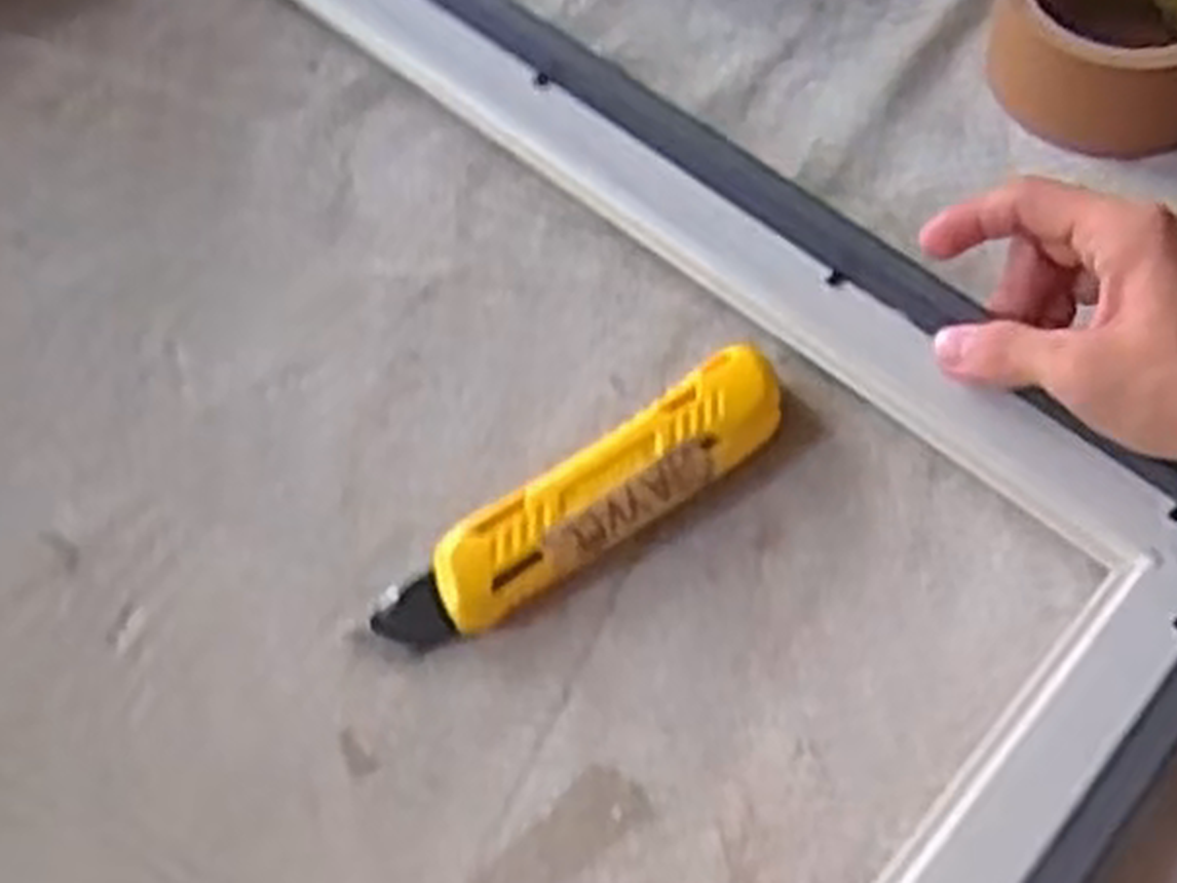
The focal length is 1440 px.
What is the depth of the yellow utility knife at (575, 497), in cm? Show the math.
Edge pixels: (378, 636), (775, 374)
Physical size parallel to the image plane ≈ 15.0 cm
Apparent size = √((775 - 378)² + (636 - 374)²) = 476 px
Depth = focal length · physical size / apparent size = 1440 · 15.0 / 476 = 45.4 cm
